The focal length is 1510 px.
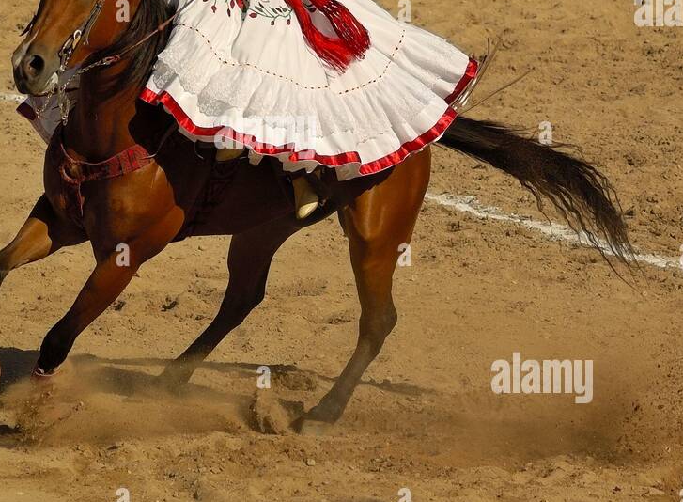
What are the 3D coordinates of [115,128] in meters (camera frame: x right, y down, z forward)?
(-0.84, -0.46, 5.57)

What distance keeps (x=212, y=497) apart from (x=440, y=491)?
2.76 feet

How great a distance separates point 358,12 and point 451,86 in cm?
50

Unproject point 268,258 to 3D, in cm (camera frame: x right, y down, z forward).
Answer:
(-33, 3, 679)

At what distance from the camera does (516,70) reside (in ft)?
36.8

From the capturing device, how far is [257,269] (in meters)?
6.77

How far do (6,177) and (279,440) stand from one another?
3685 mm

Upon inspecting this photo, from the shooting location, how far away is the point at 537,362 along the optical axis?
721 centimetres

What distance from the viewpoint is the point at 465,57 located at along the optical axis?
6417 millimetres

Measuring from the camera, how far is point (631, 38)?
38.2ft

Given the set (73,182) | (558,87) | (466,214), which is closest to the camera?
(73,182)

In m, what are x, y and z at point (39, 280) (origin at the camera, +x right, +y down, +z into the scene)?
(-1.59, 0.16, 7.93)

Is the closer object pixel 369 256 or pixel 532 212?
pixel 369 256

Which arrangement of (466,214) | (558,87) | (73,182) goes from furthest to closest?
1. (558,87)
2. (466,214)
3. (73,182)

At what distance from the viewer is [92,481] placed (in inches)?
218

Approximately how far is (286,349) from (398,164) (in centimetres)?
143

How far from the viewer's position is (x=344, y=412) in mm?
6617

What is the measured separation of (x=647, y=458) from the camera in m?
6.12

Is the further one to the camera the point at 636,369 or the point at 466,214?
the point at 466,214

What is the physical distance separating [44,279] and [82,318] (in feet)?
7.37

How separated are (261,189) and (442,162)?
13.3ft

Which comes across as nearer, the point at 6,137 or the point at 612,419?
the point at 612,419

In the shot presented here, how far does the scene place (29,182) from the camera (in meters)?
9.12
